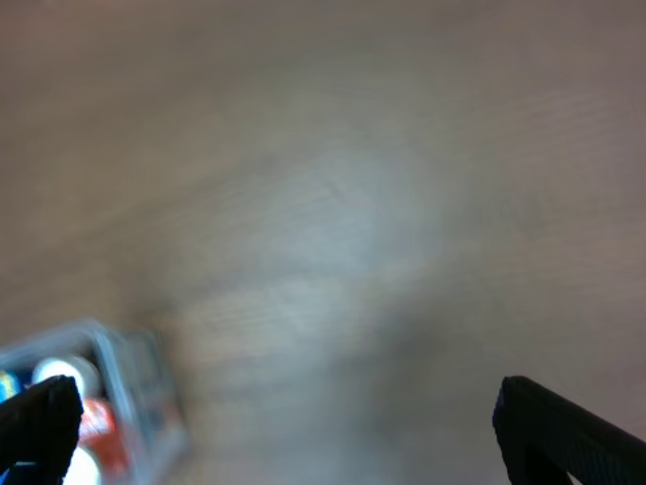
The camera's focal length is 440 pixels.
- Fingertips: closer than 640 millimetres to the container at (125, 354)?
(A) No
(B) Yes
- (B)
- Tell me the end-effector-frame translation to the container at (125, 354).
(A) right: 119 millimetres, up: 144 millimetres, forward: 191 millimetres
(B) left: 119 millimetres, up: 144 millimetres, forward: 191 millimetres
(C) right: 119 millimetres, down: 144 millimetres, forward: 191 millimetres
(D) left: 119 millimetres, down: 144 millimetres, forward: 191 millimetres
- (D)
